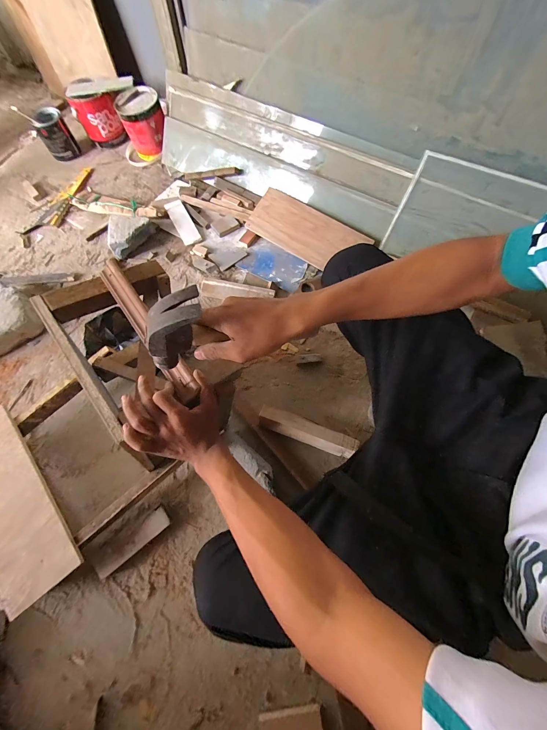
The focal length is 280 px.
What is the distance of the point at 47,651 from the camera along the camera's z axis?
539 mm

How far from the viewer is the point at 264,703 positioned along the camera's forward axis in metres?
0.511

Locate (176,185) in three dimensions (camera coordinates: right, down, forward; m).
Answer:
(-0.345, -0.639, 0.998)

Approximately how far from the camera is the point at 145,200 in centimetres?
102.3

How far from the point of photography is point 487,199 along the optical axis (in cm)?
72.0

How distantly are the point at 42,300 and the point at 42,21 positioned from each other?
4.176ft

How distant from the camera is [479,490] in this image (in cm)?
35.7

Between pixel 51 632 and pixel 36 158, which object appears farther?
pixel 36 158

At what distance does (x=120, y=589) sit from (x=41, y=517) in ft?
0.720

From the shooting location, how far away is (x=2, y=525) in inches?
22.30

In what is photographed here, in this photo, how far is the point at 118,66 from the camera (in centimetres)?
100.6

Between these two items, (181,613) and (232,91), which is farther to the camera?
(232,91)

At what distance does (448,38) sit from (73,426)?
1225mm

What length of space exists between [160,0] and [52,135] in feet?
1.825

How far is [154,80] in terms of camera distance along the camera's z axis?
102.5 centimetres

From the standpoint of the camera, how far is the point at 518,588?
0.243 m

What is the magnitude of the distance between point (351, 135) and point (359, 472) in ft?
2.855

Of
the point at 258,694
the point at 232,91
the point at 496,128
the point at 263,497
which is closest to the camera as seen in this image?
the point at 263,497

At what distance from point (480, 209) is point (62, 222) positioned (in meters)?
1.280

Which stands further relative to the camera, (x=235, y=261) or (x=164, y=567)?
(x=235, y=261)

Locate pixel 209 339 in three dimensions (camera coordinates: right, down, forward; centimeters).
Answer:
(-7.3, -3.0, 32.0)

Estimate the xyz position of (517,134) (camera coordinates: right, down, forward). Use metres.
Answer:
(0.561, -0.530, 0.646)

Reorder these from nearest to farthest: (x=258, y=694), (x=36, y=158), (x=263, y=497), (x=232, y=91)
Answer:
(x=263, y=497), (x=258, y=694), (x=232, y=91), (x=36, y=158)
